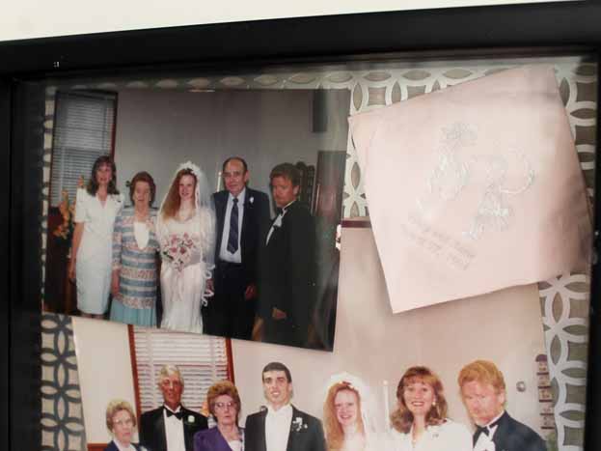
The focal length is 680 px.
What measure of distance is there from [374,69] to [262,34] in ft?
0.23

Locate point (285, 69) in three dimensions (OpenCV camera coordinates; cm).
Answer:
(-1, -10, 42)

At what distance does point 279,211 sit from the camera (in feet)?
1.40

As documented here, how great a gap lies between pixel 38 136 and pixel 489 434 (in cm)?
37

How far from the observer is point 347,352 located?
0.42m

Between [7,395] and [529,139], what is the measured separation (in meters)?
0.40

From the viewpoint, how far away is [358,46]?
39 centimetres

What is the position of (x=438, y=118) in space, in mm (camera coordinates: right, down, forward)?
(80, -62, 394)

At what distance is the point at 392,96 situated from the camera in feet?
1.32

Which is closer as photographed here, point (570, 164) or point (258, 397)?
point (570, 164)

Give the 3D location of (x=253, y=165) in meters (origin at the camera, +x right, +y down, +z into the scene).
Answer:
(-0.03, -0.04, 0.43)

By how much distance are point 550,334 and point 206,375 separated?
0.22m

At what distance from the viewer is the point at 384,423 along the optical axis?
0.41m

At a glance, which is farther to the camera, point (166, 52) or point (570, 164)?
point (166, 52)

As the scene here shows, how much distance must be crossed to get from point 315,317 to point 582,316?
0.50 feet

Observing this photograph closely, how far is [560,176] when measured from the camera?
1.22 ft

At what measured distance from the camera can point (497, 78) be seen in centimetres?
38

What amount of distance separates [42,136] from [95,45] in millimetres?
83

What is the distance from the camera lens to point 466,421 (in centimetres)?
40

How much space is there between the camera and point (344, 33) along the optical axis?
0.40 metres
